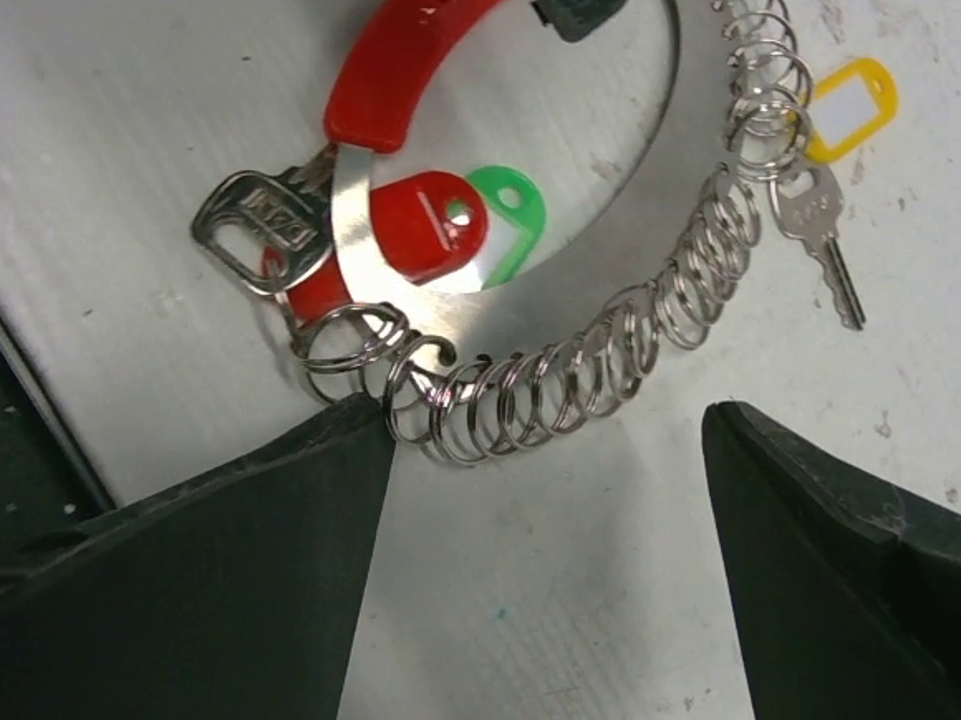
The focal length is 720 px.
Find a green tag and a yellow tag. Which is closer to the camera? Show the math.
Green tag: pixel (507, 189), depth ~ 16.9 cm
Yellow tag: pixel (854, 106), depth ~ 22.0 cm
Comparison: 16.9 < 22.0
Answer: green tag
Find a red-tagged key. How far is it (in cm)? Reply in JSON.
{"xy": [429, 216], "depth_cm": 15.7}
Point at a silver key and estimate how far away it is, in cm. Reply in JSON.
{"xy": [804, 194], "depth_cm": 20.9}
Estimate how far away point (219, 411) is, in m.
0.140
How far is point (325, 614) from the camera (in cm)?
11.1
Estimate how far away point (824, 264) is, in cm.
21.0
